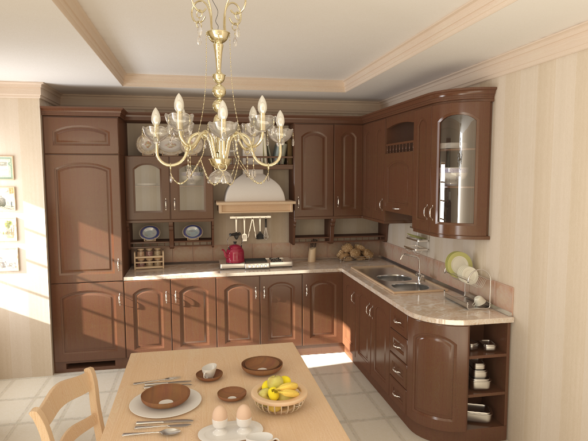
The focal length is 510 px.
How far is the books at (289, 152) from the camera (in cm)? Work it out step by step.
Opposite edges: (290, 138), (290, 164)
Actual size ~ 26.7 cm
Size in pixels = 164 - 138 = 26 px
Depth = focal length * actual size / size in pixels = 510 * 26.7 / 26 = 523.7 cm
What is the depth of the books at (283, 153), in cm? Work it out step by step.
Opposite edges: (285, 142), (283, 164)
Actual size ~ 21.7 cm
Size in pixels = sqrt((285 - 283)**2 + (164 - 142)**2) = 22 px
Depth = focal length * actual size / size in pixels = 510 * 21.7 / 22 = 503.0 cm
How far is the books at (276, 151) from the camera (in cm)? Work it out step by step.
Opposite edges: (276, 144), (274, 156)
Actual size ~ 12.6 cm
Size in pixels = sqrt((276 - 274)**2 + (156 - 144)**2) = 12 px
Depth = focal length * actual size / size in pixels = 510 * 12.6 / 12 = 535.5 cm
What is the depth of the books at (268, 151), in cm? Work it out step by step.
Opposite edges: (267, 136), (269, 163)
Actual size ~ 27.4 cm
Size in pixels = sqrt((269 - 267)**2 + (163 - 136)**2) = 27 px
Depth = focal length * actual size / size in pixels = 510 * 27.4 / 27 = 517.6 cm
